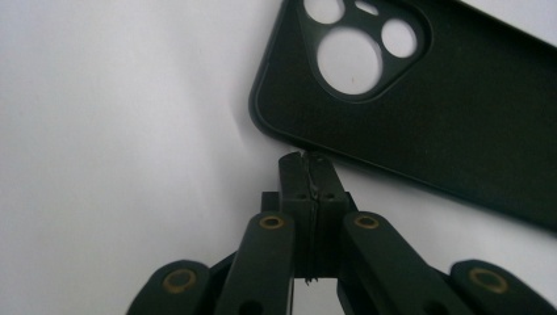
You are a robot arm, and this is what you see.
For this image, determine the depth of the point at (x=188, y=114). Answer: around 106 millimeters
I'm wondering how far the point at (x=91, y=37) is from the point at (x=143, y=158). Answer: around 48 millimeters
Can the camera see the case right now? Write 1 for yes and 0 for no. Answer: 1
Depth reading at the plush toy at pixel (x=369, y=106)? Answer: no plush toy in view
